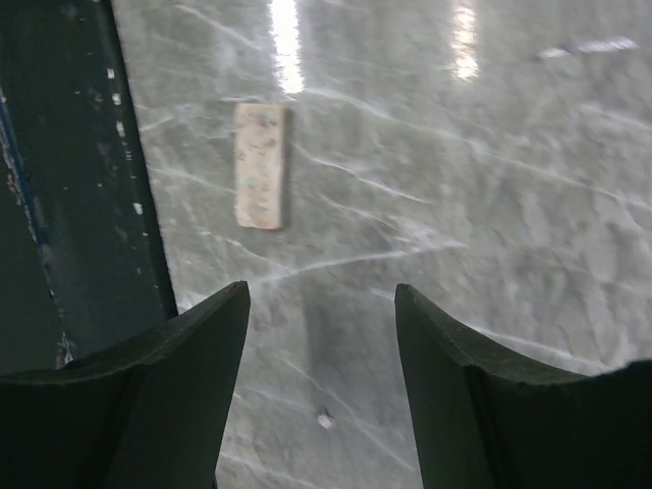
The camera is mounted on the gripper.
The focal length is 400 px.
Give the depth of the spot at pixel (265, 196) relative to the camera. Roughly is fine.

18 cm

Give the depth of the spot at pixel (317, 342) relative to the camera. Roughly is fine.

21 cm

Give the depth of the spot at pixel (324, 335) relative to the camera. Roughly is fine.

21 cm

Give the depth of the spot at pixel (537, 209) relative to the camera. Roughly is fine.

17 cm

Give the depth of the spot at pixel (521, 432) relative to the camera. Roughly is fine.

5 cm

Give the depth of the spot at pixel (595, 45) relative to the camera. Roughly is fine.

16 cm

